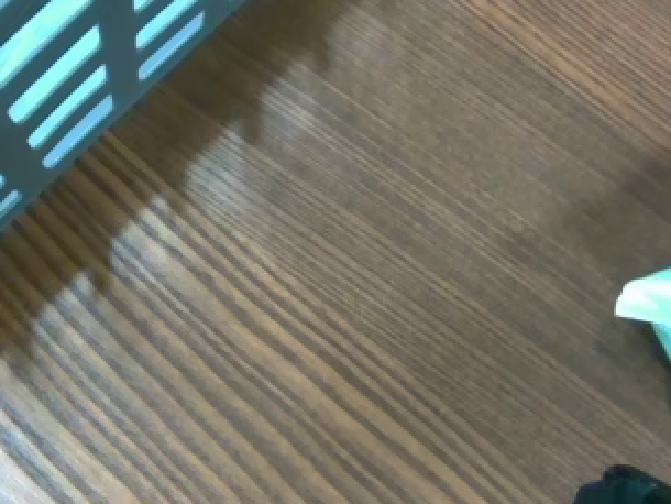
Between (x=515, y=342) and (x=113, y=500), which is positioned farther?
(x=515, y=342)

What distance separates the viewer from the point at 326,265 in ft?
0.811

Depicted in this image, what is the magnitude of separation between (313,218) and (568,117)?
0.334ft

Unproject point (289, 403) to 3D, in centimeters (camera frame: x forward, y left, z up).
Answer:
(23.6, 1.6, -5.0)

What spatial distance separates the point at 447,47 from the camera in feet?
0.886

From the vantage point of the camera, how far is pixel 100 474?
0.733 ft

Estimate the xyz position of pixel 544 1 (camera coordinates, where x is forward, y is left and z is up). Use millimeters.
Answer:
(280, -78, 95)

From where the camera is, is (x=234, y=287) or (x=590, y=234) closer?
(x=234, y=287)

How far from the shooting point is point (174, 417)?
0.755ft

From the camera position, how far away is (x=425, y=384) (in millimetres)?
244

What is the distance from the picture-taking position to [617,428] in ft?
0.820

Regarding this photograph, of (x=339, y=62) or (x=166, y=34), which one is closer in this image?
(x=166, y=34)

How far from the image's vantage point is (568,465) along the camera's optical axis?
0.804ft

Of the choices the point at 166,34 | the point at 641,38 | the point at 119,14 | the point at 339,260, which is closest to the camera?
the point at 119,14

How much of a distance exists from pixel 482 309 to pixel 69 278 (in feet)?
0.464

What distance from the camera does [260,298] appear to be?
0.242m

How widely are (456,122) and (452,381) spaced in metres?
0.093

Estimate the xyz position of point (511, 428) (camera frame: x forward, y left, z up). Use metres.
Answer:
(0.245, -0.058, -0.059)

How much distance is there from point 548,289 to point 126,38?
0.165 m

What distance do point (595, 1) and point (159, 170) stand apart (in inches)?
6.96

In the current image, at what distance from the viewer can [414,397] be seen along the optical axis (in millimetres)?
242

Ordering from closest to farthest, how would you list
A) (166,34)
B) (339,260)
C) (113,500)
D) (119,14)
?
(119,14)
(166,34)
(113,500)
(339,260)

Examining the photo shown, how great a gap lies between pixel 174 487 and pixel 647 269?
0.179m
